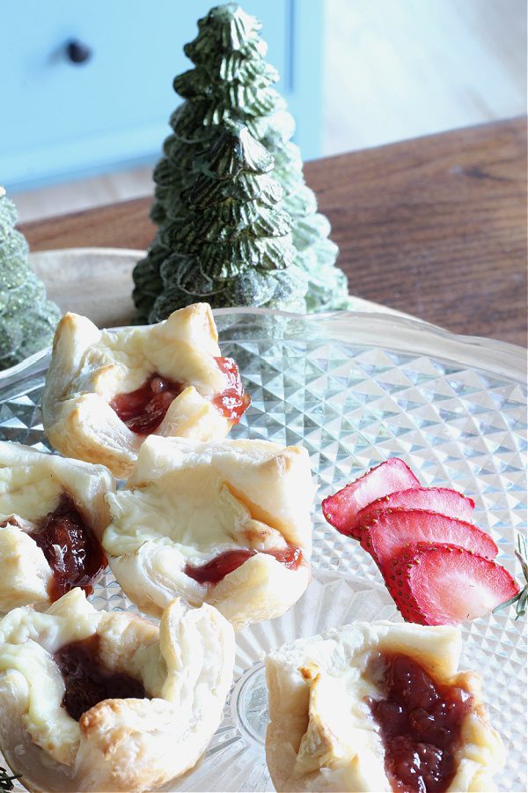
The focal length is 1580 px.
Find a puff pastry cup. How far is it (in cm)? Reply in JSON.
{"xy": [214, 527], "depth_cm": 40.5}
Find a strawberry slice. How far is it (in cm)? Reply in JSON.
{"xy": [445, 583], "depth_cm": 41.7}
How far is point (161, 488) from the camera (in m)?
0.409
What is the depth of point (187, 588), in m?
0.391
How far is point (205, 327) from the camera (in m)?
0.446
